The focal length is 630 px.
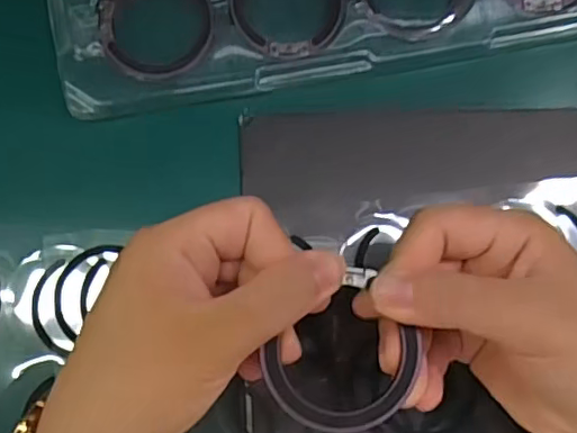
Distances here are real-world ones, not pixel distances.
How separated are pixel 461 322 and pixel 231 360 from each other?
7.8 centimetres

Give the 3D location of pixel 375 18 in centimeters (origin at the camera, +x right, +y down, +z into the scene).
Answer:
(4.5, -10.2, 33.1)

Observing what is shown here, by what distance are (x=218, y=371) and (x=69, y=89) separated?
178 mm

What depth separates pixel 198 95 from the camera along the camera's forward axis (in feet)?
1.04

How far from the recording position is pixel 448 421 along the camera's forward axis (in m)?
0.31

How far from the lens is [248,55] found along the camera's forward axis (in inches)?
12.68

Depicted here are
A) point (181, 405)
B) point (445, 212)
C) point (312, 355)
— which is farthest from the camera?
point (312, 355)

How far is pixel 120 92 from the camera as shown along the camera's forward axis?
1.028 feet

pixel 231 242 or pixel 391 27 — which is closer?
pixel 231 242

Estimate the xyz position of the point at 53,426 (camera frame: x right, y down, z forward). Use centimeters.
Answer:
(-7.8, 7.0, 20.7)

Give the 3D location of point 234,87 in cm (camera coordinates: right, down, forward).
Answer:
(-2.7, -6.4, 32.0)

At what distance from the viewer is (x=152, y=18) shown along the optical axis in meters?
0.32

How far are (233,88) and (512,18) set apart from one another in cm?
14.8

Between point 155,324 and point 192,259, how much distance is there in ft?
0.09

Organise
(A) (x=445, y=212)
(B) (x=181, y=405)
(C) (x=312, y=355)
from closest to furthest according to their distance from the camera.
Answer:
(B) (x=181, y=405), (A) (x=445, y=212), (C) (x=312, y=355)

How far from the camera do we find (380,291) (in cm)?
21.6

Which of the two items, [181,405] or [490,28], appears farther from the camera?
[490,28]

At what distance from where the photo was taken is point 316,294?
0.21 m

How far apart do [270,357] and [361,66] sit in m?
0.17

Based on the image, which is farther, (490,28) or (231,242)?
(490,28)

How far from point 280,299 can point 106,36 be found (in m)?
0.19

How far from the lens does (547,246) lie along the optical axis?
23.0 centimetres

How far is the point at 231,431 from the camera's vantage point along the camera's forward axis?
304mm
